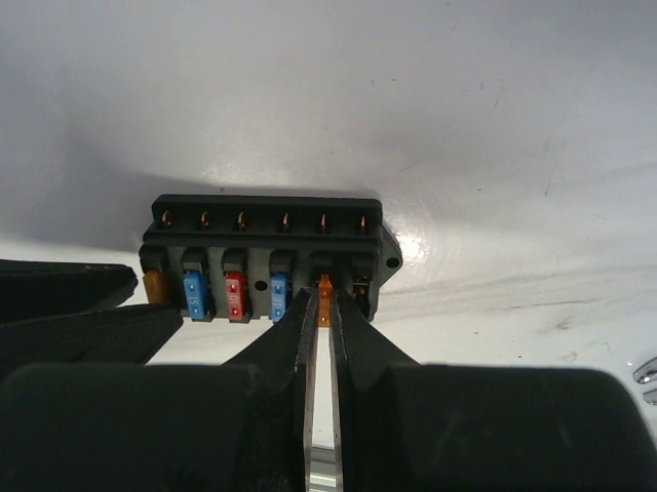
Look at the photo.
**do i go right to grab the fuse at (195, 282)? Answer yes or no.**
no

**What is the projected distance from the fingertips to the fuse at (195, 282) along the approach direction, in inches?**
0.2 in

